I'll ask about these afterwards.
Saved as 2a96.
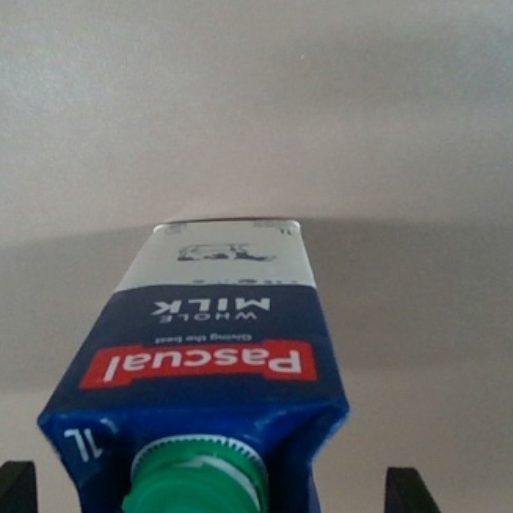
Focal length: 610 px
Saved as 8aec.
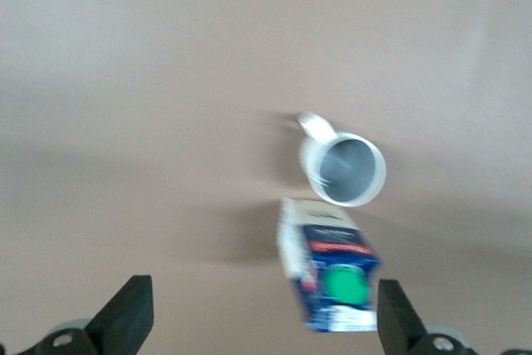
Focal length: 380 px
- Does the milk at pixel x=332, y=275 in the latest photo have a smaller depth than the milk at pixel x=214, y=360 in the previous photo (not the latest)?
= No.
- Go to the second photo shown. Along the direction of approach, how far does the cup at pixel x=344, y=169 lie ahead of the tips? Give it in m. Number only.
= 0.367
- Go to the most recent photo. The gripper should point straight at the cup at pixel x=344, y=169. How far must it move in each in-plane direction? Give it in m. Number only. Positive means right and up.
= [+0.085, +0.011]
